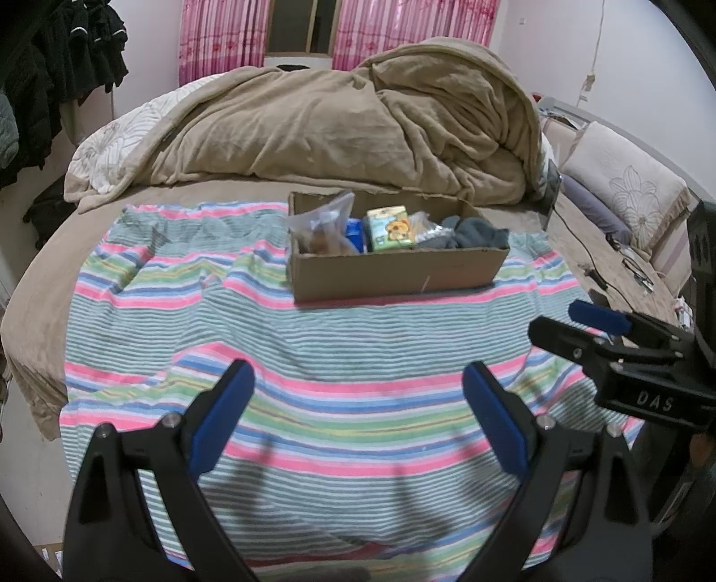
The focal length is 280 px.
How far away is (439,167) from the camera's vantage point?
1.716 ft

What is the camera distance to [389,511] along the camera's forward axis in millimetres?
156

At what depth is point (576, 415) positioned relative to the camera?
0.584 feet

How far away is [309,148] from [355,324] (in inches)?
15.08

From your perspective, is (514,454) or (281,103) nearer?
(514,454)

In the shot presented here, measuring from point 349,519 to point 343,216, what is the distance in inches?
9.82

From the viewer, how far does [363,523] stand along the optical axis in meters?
0.143

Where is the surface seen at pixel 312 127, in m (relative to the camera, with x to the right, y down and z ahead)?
(-0.085, -0.314, 0.463)

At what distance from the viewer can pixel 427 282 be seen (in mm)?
300

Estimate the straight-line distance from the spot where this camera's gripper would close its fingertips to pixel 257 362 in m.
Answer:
0.120

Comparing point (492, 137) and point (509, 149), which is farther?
point (509, 149)

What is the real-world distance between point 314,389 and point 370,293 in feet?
0.380

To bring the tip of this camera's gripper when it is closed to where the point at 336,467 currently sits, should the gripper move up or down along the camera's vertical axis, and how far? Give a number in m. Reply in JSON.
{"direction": "down", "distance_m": 0.097}

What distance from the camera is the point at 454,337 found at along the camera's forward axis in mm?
278

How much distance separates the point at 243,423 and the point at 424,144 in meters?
0.561

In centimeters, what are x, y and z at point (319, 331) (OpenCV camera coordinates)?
(-3.4, 3.9, 25.5)

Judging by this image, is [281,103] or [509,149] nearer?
[281,103]

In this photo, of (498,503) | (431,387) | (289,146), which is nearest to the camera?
(498,503)

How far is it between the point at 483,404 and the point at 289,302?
0.738ft

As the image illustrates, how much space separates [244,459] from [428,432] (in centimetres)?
16.3

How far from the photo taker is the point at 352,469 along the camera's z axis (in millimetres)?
177

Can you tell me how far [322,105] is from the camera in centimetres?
47.2

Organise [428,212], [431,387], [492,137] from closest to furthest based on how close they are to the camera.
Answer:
[431,387] → [428,212] → [492,137]

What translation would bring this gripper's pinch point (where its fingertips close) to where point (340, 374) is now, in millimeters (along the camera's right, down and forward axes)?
(-13, 42, 110)

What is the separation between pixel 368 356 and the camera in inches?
9.84

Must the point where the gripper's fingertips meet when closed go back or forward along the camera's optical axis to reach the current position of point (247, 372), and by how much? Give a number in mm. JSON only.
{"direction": "back", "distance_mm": 25}

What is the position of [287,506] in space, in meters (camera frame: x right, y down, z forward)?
(-0.044, 0.138, 0.131)
